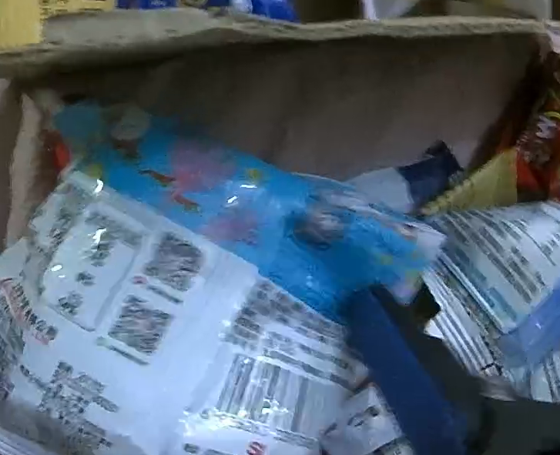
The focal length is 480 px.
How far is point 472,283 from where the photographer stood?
0.450 feet

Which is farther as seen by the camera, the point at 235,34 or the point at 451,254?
the point at 451,254

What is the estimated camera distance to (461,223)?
14.7 cm

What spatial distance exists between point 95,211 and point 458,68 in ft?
0.53

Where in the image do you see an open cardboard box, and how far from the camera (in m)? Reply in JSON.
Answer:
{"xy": [236, 31], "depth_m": 0.062}

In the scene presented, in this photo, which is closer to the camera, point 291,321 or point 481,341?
point 291,321

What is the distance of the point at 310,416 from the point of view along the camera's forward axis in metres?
0.09

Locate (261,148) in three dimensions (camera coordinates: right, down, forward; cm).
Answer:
(-0.5, -2.4, 14.4)

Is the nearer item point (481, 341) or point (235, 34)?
point (235, 34)

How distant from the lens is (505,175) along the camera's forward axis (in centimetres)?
15.8

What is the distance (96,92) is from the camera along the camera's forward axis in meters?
0.13

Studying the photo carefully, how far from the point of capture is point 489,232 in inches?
5.57

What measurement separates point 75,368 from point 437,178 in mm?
123

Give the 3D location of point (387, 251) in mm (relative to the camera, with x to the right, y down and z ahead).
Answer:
(23, 5, 99)

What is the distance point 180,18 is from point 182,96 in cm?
7.9

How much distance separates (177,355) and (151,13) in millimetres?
56

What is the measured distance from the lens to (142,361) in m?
0.08

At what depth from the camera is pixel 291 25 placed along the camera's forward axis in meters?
0.07

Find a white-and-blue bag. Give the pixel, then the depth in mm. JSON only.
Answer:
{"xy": [552, 301], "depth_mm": 127}
